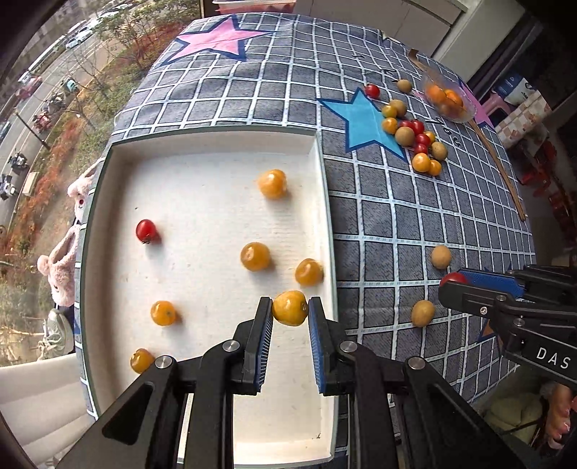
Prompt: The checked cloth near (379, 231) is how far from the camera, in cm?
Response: The checked cloth near (379, 231) sits about 21.0 cm away.

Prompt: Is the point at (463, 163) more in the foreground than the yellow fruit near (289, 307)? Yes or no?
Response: no

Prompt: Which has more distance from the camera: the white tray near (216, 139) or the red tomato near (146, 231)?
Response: The white tray is further away.

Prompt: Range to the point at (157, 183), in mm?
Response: About 187 mm.

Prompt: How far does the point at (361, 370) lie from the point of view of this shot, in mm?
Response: The point at (361, 370) sits about 64 mm away.

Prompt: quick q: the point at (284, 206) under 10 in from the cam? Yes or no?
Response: yes

